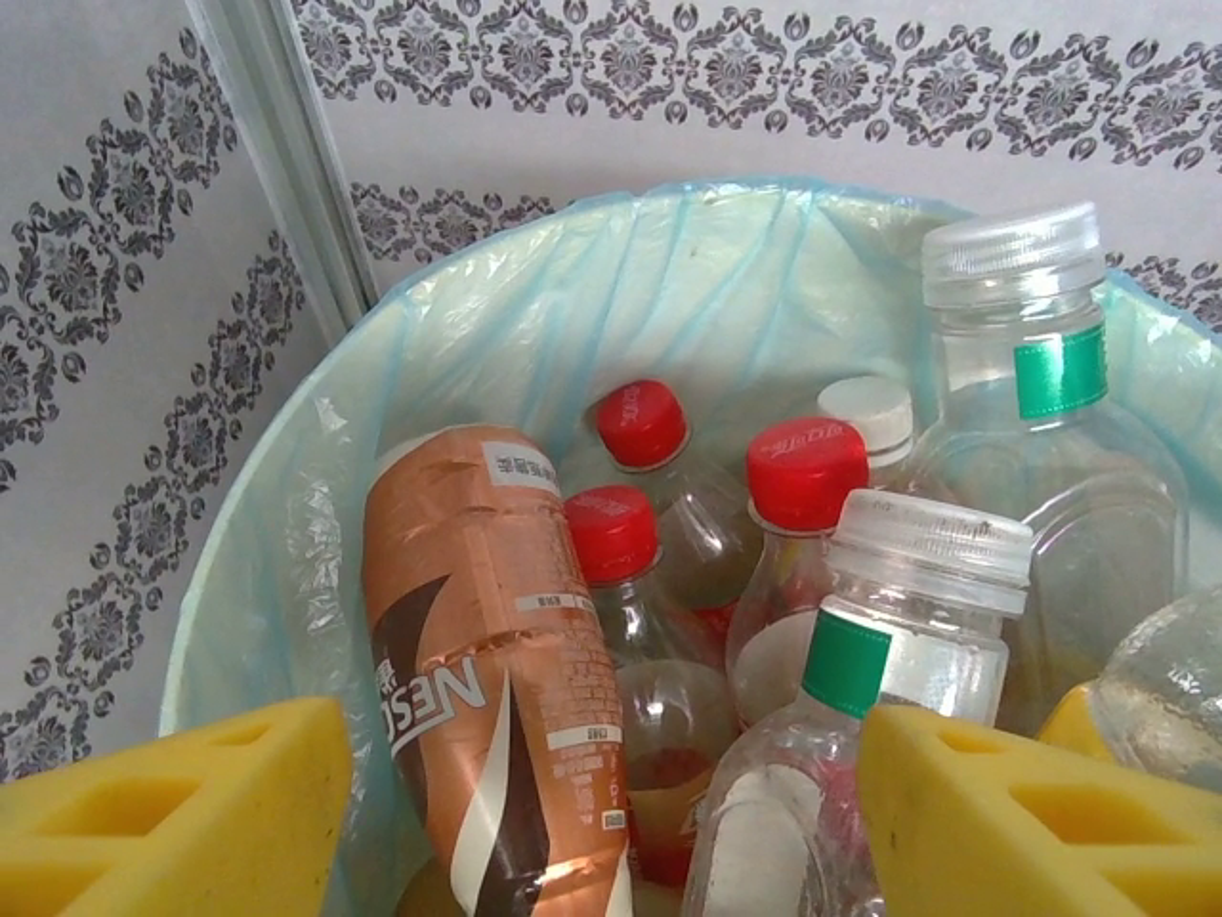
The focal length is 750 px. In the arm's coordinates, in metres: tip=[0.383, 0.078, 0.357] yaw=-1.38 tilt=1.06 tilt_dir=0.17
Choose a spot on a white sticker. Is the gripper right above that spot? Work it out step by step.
White sticker: at (516, 467)
Spot straight below the gripper: (589, 835)
Gap right in the picture ≈ -0.021 m
Gap up in the picture ≈ 0.086 m
Picture right, in the arm's axes = (cos(yaw), sin(yaw)) = (cos(-1.38), sin(-1.38)) = (0.190, -0.982)
Picture up, in the arm's axes = (-sin(yaw), cos(yaw)) = (0.982, 0.190)
Move = gap right · picture right + gap up · picture up = -0.021 · (0.190, -0.982) + 0.086 · (0.982, 0.190) = (0.080, 0.037) m
New position = tip + move = (0.383, 0.078) + (0.080, 0.037) = (0.463, 0.115) m
Distance to move = √(0.080² + 0.037²) = 0.088 m
Lined up (within 0.02 m)? 0.088 ≥ 0.02, so no
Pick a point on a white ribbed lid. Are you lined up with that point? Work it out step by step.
White ribbed lid: at (969, 553)
Spot straight below the gripper: (589, 835)
Gap right in the picture ≈ 0.077 m
Gap up in the picture ≈ 0.048 m
Picture right, in the arm's axes = (cos(yaw), sin(yaw)) = (cos(-1.38), sin(-1.38)) = (0.190, -0.982)
Picture up, in the arm's axes = (-sin(yaw), cos(yaw)) = (0.982, 0.190)
Move = gap right · picture right + gap up · picture up = 0.077 · (0.190, -0.982) + 0.048 · (0.982, 0.190) = (0.062, -0.066) m
New position = tip + move = (0.383, 0.078) + (0.062, -0.066) = (0.445, 0.012) m
Distance to move = √(0.062² + (-0.066)²) = 0.091 m
Lined up (within 0.02 m)? 0.091 ≥ 0.02, so no
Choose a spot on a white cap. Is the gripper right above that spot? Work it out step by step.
White cap: at (1041, 253)
Spot straight below the gripper: (589, 835)
Gap right in the picture ≈ 0.103 m
Gap up in the picture ≈ 0.117 m
Picture right, in the arm's axes = (cos(yaw), sin(yaw)) = (cos(-1.38), sin(-1.38)) = (0.190, -0.982)
Picture up, in the arm's axes = (-sin(yaw), cos(yaw)) = (0.982, 0.190)
Move = gap right · picture right + gap up · picture up = 0.103 · (0.190, -0.982) + 0.117 · (0.982, 0.190) = (0.134, -0.079) m
New position = tip + move = (0.383, 0.078) + (0.134, -0.079) = (0.517, -0.001) m
Distance to move = √(0.134² + (-0.079)²) = 0.156 m
Lined up (within 0.02 m)? 0.156 ≥ 0.02, so no
